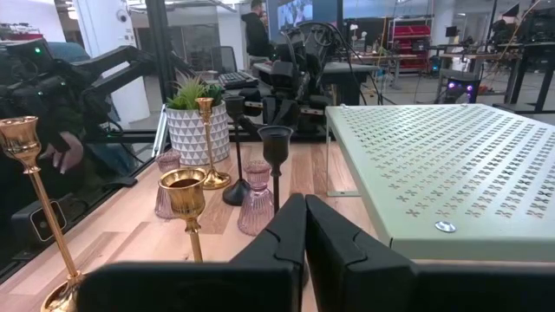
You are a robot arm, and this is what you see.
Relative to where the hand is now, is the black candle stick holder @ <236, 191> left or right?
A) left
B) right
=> A)
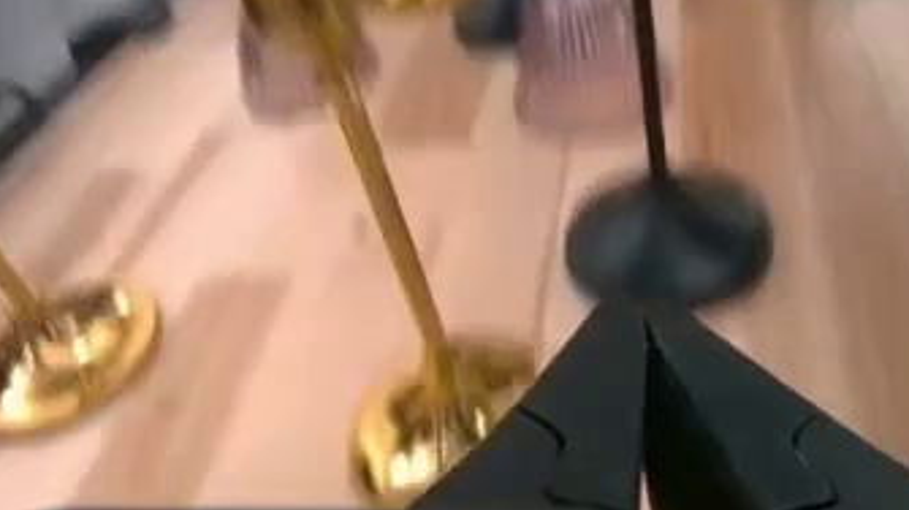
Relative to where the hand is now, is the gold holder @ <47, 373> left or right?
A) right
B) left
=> B)
